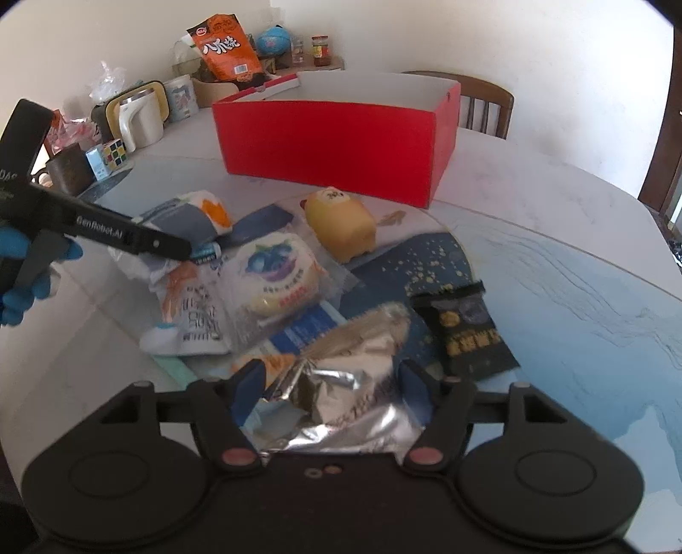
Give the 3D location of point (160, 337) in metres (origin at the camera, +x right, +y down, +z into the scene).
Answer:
(-0.125, 0.033, 0.203)

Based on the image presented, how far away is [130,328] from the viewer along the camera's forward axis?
23.1 cm

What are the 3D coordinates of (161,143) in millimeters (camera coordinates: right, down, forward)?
(-394, -338, 587)

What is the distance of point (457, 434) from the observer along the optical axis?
2.52 inches

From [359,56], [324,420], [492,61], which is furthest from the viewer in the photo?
[359,56]

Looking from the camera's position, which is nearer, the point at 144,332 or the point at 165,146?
the point at 144,332

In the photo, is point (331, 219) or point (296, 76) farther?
point (296, 76)

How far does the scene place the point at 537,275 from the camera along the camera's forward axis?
0.805 ft

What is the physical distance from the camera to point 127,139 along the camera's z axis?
0.530 m

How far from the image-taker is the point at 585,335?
0.646ft

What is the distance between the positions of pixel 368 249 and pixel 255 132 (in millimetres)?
207

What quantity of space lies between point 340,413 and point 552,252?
278mm

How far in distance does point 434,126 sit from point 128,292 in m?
0.327

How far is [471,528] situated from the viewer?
0.122 ft

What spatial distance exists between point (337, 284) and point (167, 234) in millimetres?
136

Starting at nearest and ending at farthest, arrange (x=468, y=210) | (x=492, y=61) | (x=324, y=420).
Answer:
(x=324, y=420) → (x=468, y=210) → (x=492, y=61)

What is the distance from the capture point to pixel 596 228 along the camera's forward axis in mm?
292

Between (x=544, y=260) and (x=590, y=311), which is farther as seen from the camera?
(x=544, y=260)

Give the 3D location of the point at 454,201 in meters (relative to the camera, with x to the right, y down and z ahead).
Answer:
(0.134, -0.101, 0.328)

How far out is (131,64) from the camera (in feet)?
2.058

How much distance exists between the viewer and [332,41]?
0.997m

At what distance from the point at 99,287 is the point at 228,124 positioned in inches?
9.71

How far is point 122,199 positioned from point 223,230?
0.288 metres
